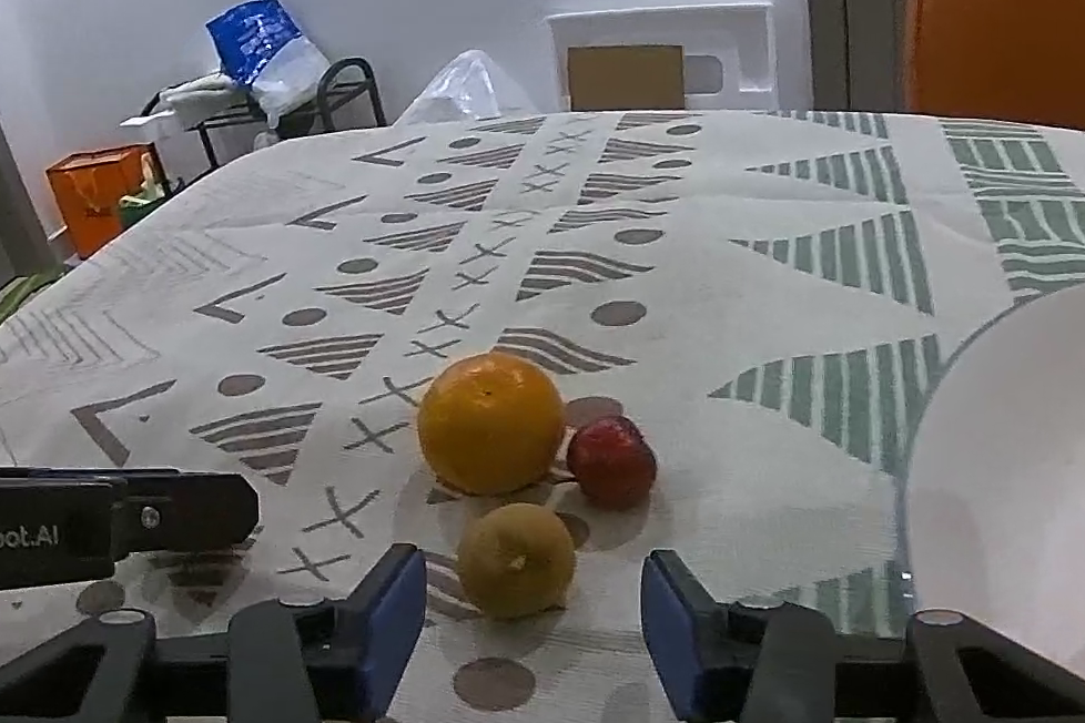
Question: Before I do anything, I need to know how wide the small red fruit at (608, 452) is.
Answer: It's about 0.020 m across.

Question: Could a parallel gripper set to 0.01 m close around the yellow-green fruit at (516, 552)? Write 1 for yes and 0 for no.
Answer: 0

